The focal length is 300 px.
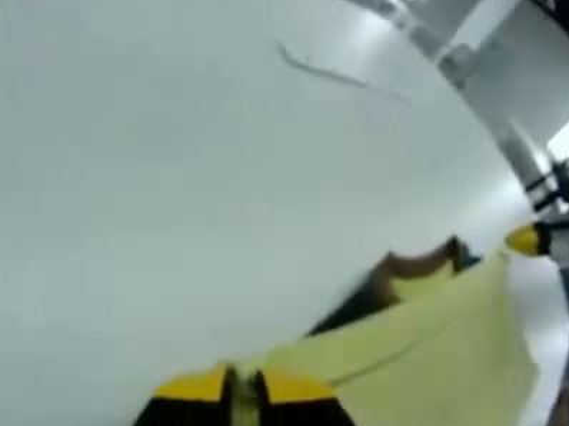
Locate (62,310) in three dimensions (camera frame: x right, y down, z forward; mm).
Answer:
(-98, 42, 104)

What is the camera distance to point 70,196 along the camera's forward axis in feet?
0.43

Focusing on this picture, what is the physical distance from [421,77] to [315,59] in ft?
1.29

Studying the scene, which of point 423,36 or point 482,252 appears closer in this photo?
point 482,252

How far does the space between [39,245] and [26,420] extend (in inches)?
3.37

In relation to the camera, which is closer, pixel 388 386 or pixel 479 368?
pixel 388 386

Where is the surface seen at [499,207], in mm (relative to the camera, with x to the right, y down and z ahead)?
(381, -19, 438)

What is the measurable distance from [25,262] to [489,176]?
0.66 meters

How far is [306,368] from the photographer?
132mm

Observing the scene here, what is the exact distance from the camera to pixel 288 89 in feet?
0.92

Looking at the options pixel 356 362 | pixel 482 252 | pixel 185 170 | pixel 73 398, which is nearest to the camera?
pixel 73 398

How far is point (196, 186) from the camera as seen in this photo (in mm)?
174

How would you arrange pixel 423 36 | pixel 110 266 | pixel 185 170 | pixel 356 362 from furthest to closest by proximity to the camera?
1. pixel 423 36
2. pixel 185 170
3. pixel 356 362
4. pixel 110 266

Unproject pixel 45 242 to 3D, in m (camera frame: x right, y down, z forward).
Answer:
(-0.115, 0.012, 0.114)

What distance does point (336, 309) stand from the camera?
0.567 feet

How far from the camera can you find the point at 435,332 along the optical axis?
0.634 feet

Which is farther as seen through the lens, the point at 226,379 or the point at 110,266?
the point at 110,266

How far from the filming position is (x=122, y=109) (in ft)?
0.58

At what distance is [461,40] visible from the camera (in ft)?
10.22

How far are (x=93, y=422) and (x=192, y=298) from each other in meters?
0.08

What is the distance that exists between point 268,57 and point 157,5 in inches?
6.18

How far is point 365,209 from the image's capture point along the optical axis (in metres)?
0.24

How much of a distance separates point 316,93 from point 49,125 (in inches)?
9.80
